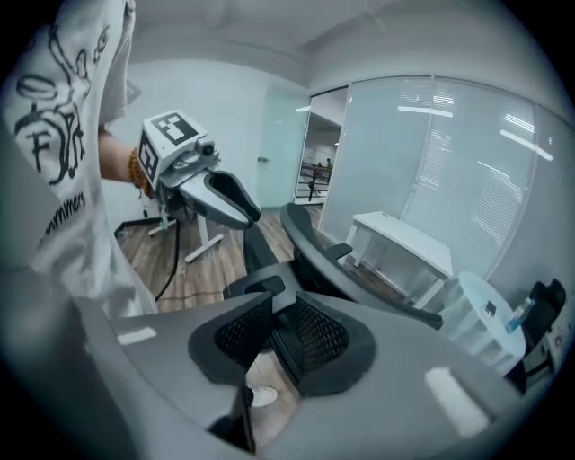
(1) How far away does the white table @ (401, 243) sit from the point where this was shot?
Solution: around 82 centimetres
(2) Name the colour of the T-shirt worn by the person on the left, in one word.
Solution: White
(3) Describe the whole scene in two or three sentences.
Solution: A wide fisheye view shows an office-like room with a wood-look floor, pale walls and frosted glass panels. On the left, a person holds a gripper device with black-and-white square markers on it, while the camera's own dark gripper fingers fill the lower part of the view. A black chair is in the middle, with tables to the right and an open doorway in the background.
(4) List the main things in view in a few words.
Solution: Person, handheld gripper, chairs, tables, glass panels, doorway
